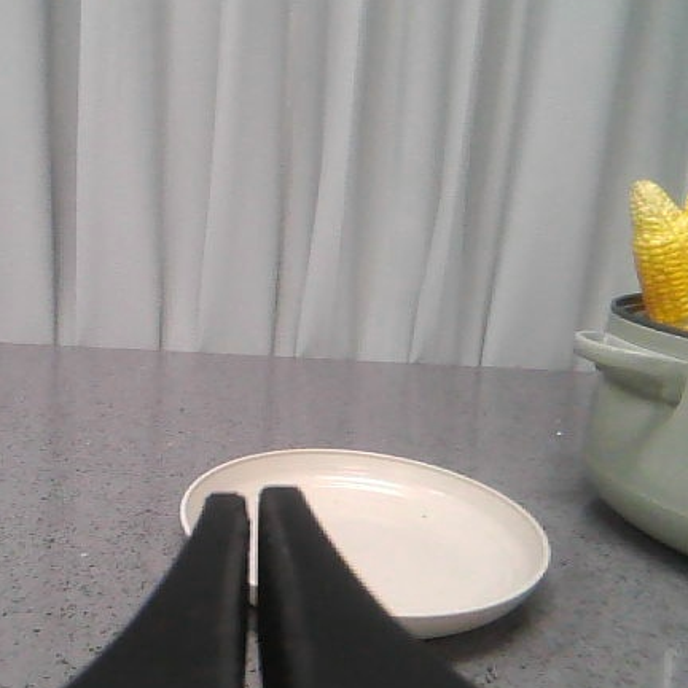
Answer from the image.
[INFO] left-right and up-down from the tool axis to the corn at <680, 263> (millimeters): 246 to the right, 51 down
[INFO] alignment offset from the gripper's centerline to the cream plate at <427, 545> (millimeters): 103 to the right, 195 down
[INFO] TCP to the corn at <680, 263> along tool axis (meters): 0.326
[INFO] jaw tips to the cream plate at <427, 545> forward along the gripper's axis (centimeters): 26.6
